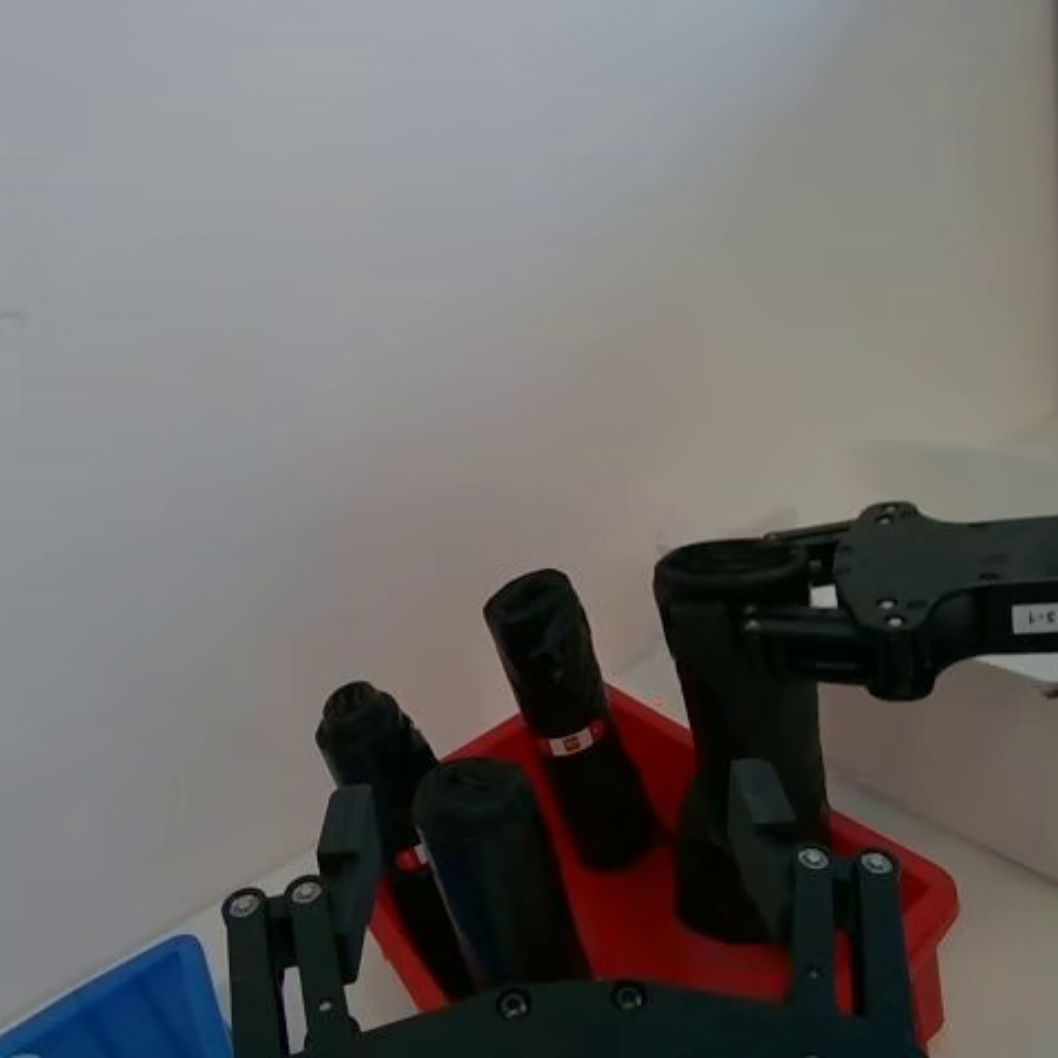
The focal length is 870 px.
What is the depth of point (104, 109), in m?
0.424
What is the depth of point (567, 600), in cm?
40.2
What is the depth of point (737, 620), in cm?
27.6
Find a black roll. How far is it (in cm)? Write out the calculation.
Location: (536, 618)
Endpoints: (535, 734), (607, 707)
Size in the image = sqrt((607 - 535)^2 + (734 - 707)^2) = 77 px
Actual size ≈ 3.7 cm
Distance = focal length * actual size / size in the image = 870 * 3.7 / 77 = 41.8 cm
